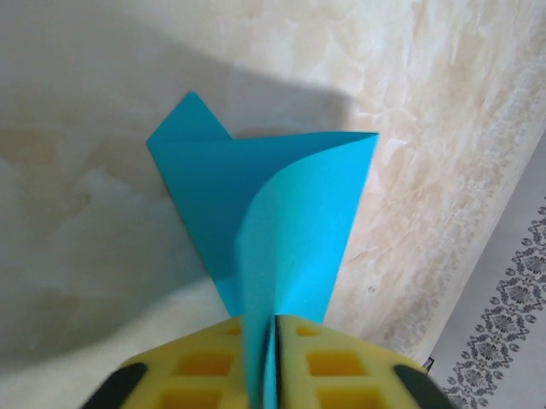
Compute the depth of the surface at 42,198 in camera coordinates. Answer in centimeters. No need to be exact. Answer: Around 7cm.
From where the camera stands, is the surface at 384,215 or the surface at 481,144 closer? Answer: The surface at 384,215.
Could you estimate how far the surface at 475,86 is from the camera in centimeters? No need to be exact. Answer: Around 21cm.
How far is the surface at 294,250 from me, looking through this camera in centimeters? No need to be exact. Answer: Around 11cm.
